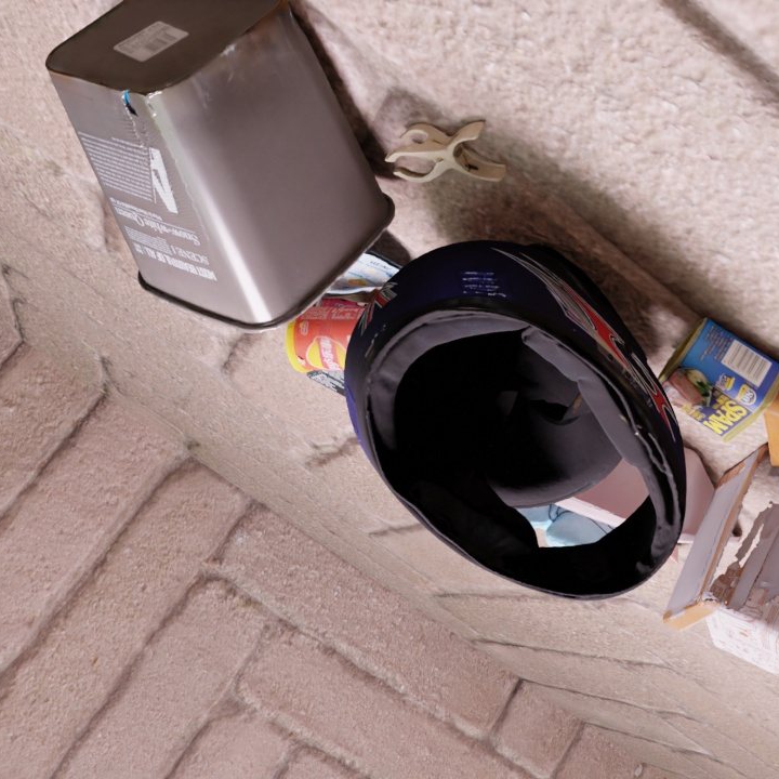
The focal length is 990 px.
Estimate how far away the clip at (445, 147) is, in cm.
79.9
